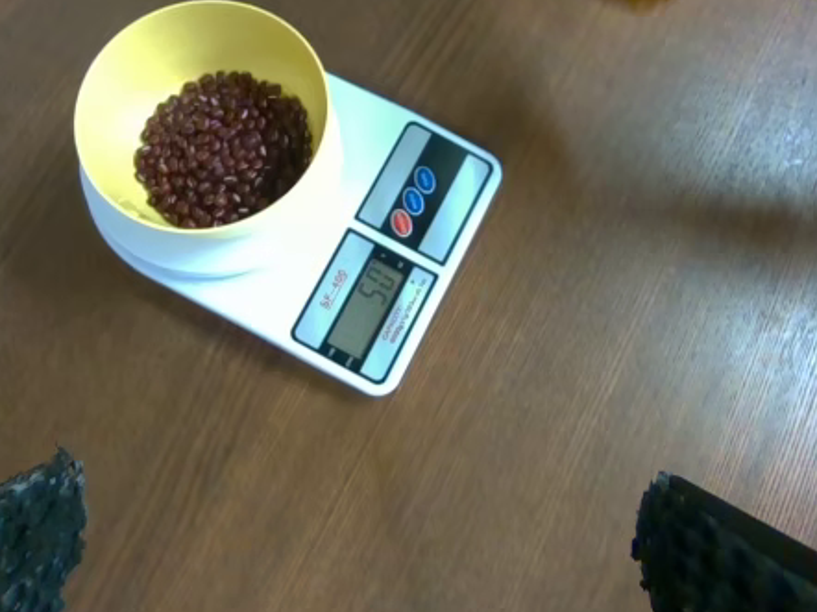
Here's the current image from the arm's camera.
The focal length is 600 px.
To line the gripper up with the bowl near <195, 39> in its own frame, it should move 9.0 cm to the left and 5.3 cm up.
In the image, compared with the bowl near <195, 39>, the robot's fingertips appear lower.
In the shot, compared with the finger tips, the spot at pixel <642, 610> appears lower.
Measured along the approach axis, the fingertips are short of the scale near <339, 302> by 21.5 cm.
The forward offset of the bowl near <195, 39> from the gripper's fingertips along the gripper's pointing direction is 26.2 cm.
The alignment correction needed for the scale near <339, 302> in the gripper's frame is 1.7 cm to the left and 7.4 cm down.
